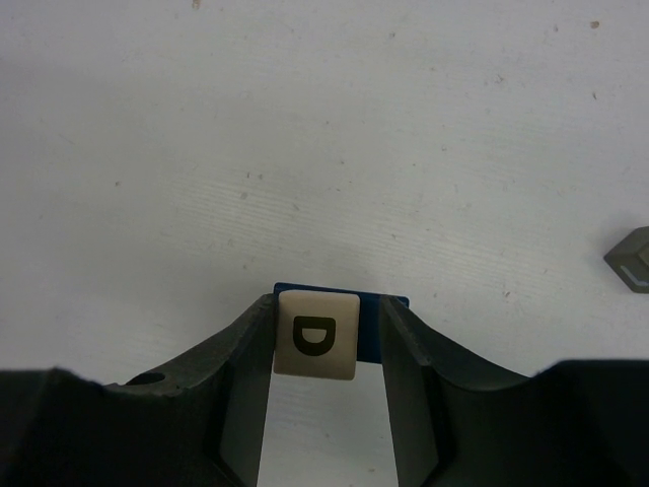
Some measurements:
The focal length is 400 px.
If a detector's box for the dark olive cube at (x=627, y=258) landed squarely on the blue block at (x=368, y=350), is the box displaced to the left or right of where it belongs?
Left.
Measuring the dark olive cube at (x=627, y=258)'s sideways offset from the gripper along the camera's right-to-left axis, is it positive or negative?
Negative.
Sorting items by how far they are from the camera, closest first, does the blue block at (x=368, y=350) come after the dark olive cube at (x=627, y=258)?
No.
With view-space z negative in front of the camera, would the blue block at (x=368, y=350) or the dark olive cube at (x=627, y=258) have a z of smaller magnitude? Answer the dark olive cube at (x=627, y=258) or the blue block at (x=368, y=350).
The blue block.
